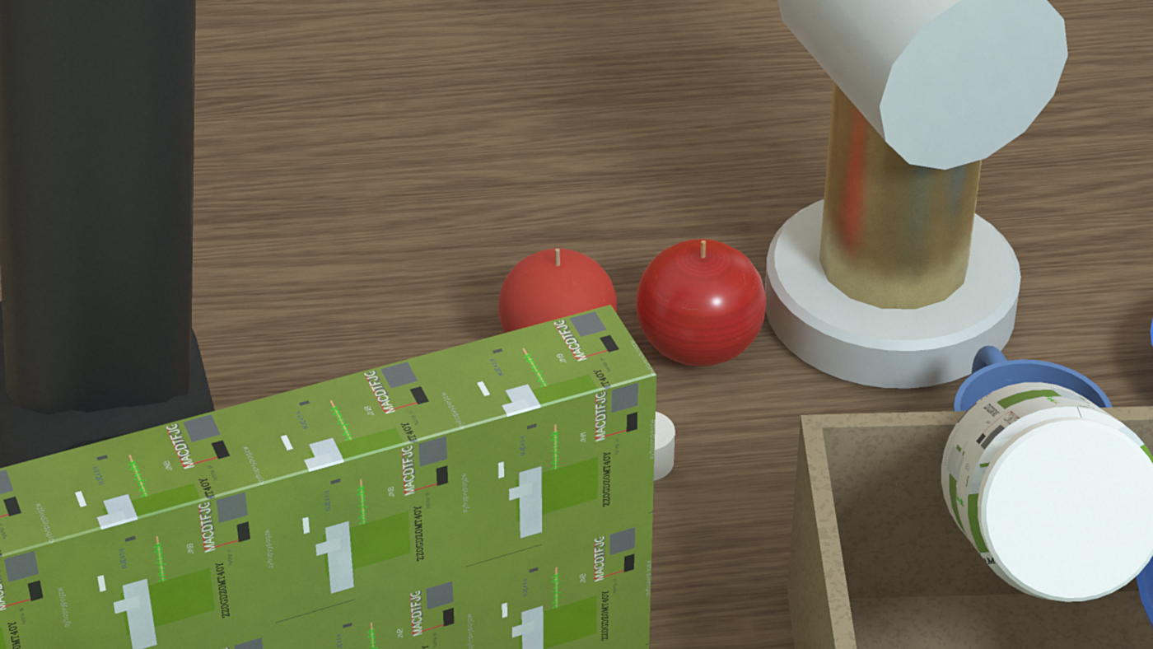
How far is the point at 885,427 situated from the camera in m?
1.236

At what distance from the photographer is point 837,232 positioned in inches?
55.94

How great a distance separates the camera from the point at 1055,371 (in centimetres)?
133.4

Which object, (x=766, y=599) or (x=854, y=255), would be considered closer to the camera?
(x=766, y=599)

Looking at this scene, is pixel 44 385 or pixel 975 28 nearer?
pixel 44 385

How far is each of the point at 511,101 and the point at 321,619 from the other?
554 mm

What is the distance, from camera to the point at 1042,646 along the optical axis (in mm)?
1288

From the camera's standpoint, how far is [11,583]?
3.506 ft

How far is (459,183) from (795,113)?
21.6 centimetres

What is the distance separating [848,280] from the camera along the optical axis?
1.431 metres

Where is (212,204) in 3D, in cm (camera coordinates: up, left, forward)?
(7.1, 21.5, 155.5)

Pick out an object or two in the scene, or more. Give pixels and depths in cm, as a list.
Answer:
- jar (1051,492): 112.1 cm

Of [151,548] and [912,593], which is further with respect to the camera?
[912,593]

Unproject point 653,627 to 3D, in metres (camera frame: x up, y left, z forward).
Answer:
(-0.149, -0.038, 1.301)

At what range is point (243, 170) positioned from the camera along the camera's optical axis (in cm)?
158.1

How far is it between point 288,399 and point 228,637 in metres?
0.107

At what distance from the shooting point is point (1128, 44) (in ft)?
5.516

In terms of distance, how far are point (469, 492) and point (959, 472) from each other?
0.721ft
